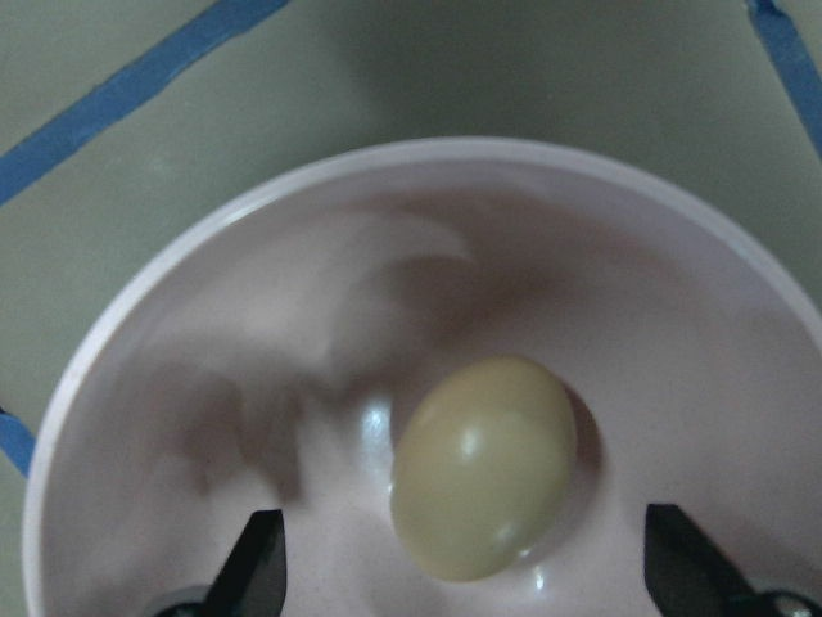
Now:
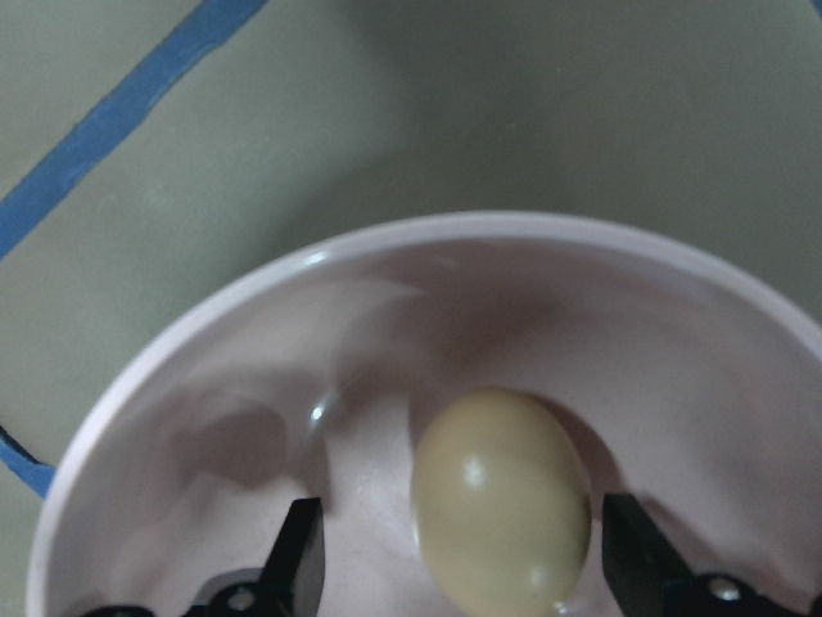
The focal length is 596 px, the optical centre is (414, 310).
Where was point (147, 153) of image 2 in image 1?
[159, 122]
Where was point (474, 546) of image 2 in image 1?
[430, 523]
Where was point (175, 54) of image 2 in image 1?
[199, 34]
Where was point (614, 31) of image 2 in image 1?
[602, 67]
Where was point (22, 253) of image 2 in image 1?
[22, 203]
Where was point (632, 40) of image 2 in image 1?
[617, 77]
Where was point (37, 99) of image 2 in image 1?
[61, 58]
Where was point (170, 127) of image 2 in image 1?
[185, 101]
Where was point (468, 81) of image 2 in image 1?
[467, 94]
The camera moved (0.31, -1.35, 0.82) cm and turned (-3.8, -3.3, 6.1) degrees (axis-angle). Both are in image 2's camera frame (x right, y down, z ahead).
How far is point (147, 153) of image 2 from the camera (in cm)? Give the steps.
Match in image 1: (159, 122)
Lens distortion: small
Without the rotation = (159, 122) rotated by (3.8, 3.3, -6.1) degrees = (173, 109)
Disparity in y = 109 - 153 = -44 px
Pixels from centre = 109 - 310 = -201 px
Depth = (focal length * move down - pixels from centre * move ahead) / disparity = (596 * (-1.35) - (-201) * 0.82) / (-44) = (-804.6 - (-164.82)) / (-44) = -639.78 / (-44) = 14.5 cm
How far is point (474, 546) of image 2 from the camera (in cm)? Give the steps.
Match in image 1: (430, 523)
Lens distortion: small
Without the rotation = (430, 523) rotated by (3.8, 3.3, -6.1) degrees = (484, 476)
Disparity in y = 476 - 546 = -70 px
Pixels from centre = 476 - 310 = 166 px
Depth = (focal length * move down - pixels from centre * move ahead) / disparity = (596 * (-1.35) - 166 * 0.82) / (-70) = (-804.6 - 136.12) / (-70) = -940.72 / (-70) = 13.4 cm
